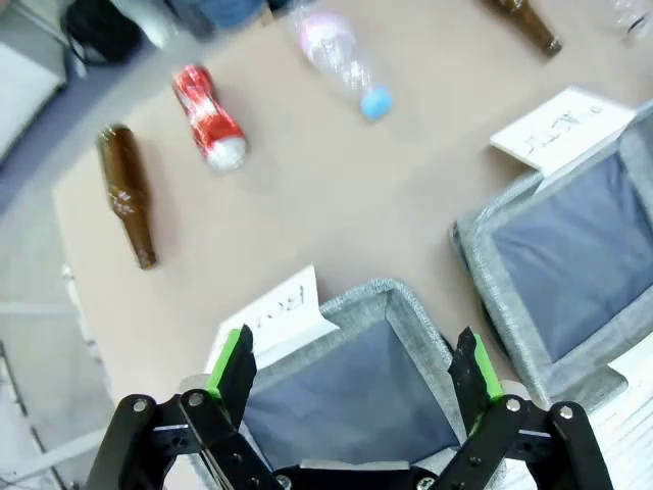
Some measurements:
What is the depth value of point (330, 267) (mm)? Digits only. 397
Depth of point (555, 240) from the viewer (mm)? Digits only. 347
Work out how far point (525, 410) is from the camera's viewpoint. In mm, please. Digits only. 94
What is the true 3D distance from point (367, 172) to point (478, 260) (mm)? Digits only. 168
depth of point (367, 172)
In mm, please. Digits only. 395
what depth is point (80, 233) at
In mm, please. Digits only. 472
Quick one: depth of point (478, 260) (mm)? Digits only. 277
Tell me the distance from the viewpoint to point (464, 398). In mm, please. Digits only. 125
